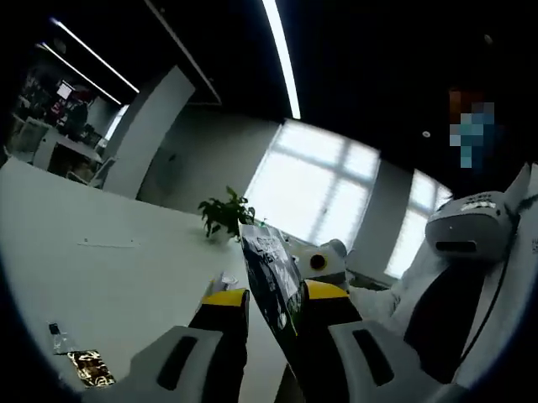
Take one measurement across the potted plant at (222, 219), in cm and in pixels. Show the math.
Physical span ≈ 31.0 cm
Edge pixels: (205, 229), (247, 205)
Span in the image = √((247 - 205)² + (229 - 205)²) = 48 px
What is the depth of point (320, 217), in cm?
249.2
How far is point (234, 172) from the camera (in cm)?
282.5
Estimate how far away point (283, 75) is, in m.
1.746
